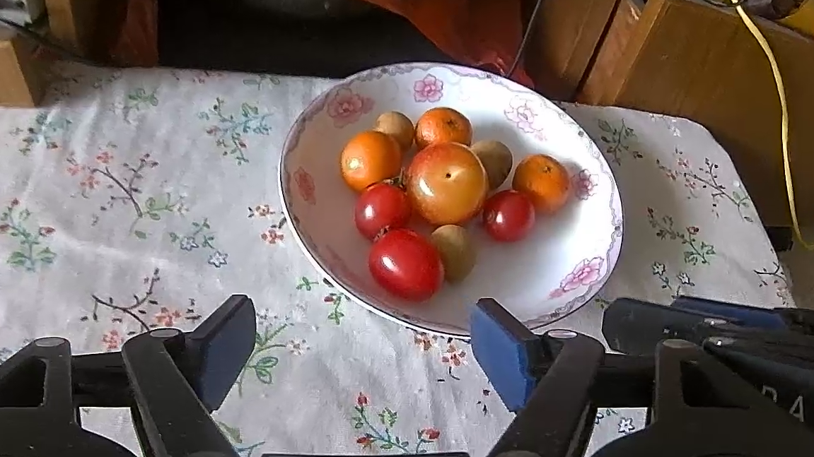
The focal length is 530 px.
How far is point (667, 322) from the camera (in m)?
0.14
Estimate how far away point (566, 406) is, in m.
0.07
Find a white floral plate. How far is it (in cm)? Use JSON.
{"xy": [552, 275], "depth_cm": 26.0}
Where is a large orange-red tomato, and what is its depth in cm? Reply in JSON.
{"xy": [446, 184], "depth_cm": 25.5}
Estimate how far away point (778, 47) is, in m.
0.31
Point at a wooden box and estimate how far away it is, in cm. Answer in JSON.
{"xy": [757, 92], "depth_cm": 34.6}
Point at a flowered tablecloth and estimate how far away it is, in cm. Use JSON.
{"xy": [85, 205], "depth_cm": 27.0}
